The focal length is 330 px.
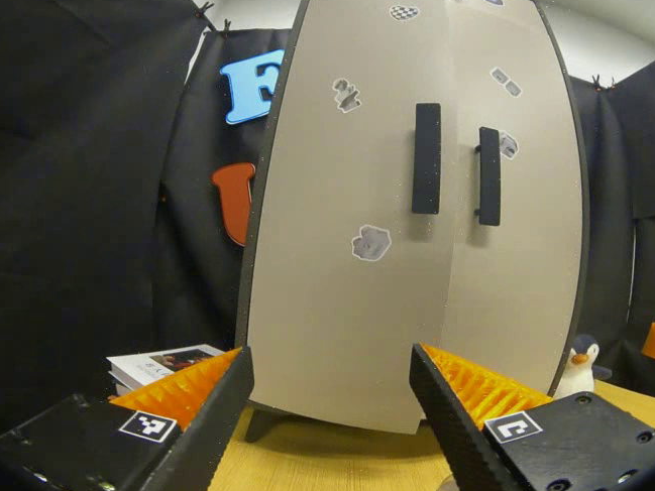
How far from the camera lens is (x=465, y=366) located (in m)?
0.123

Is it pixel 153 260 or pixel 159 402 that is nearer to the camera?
pixel 159 402

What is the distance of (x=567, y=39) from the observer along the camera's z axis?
1.077 m

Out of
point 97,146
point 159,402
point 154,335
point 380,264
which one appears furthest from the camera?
point 154,335

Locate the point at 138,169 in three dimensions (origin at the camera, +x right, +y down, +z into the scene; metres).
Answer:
(-0.497, -0.209, 0.720)

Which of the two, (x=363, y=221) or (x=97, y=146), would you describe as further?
(x=97, y=146)

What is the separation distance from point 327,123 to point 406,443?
2.053 feet

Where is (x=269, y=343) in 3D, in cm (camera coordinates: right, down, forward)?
(-7.5, 14.8, 40.4)

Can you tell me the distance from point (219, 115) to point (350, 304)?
81.1 centimetres

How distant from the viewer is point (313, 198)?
39.6 centimetres

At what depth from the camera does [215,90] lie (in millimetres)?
879

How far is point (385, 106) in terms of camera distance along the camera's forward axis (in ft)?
1.231

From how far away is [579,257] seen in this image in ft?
1.282

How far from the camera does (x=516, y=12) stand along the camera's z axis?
40.8 centimetres

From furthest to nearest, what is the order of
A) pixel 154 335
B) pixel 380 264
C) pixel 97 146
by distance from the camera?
pixel 154 335
pixel 97 146
pixel 380 264

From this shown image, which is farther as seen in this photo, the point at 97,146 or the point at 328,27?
the point at 97,146

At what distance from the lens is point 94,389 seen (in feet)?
1.863

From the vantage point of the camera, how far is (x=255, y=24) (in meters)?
1.276

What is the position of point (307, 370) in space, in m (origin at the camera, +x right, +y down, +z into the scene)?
(-0.026, 0.185, 0.389)

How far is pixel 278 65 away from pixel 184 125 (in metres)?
0.366

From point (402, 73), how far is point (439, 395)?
425 mm

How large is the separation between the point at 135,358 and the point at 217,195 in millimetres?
573

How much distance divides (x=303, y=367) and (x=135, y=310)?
0.593 m
